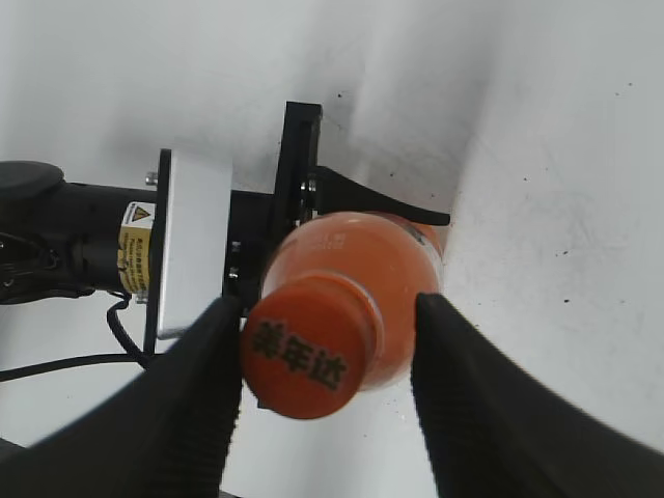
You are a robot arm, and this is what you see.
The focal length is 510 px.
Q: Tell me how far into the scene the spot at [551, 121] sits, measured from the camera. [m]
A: 0.320 metres
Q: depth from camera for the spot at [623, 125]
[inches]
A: 12.2 inches
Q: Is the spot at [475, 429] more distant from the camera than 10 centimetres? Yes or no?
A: no
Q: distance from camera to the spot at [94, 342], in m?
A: 0.414 metres
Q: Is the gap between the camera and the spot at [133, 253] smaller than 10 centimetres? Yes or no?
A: no
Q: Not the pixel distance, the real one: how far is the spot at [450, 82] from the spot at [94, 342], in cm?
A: 33.8 centimetres
